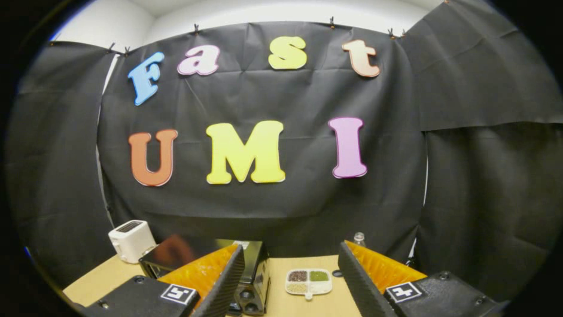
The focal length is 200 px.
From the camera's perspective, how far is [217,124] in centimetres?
81.8

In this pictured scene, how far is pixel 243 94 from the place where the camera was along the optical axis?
834 millimetres

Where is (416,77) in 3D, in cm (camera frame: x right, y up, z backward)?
(74.1, 53.1, -76.8)

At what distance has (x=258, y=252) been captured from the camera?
1.567 ft

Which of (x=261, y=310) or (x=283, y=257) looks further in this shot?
(x=283, y=257)

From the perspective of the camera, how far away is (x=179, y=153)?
77.0 cm

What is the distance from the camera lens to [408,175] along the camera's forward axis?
78.1cm

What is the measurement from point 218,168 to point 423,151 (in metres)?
1.01

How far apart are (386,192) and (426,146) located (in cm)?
35.6

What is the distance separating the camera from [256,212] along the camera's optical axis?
0.79 metres

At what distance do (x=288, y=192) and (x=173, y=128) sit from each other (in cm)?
62.4

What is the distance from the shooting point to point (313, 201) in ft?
2.58

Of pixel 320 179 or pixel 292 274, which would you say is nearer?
pixel 292 274

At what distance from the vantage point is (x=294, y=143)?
82.3 centimetres

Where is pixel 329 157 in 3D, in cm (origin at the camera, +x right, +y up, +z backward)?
(20.6, 0.5, -80.4)

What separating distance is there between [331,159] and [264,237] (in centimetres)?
49.0
